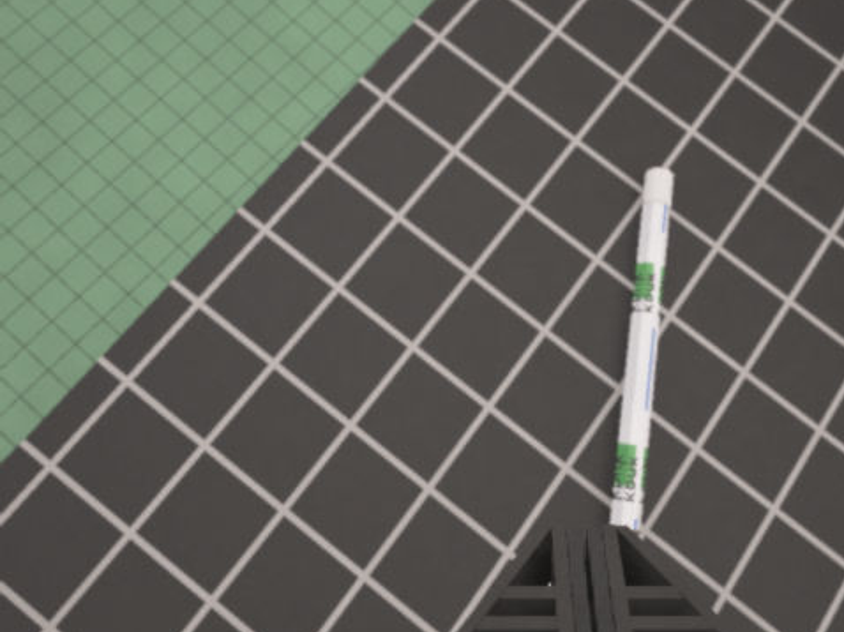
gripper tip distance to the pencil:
20 cm
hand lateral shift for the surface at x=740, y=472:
7 cm right
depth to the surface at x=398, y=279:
32 cm
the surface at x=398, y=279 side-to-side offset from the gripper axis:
5 cm left
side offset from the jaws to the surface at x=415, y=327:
4 cm left
